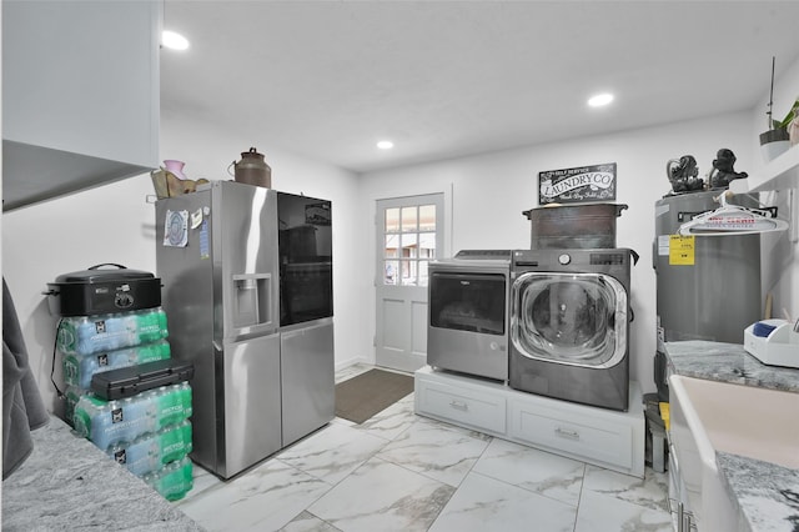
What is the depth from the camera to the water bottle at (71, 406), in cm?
189.7
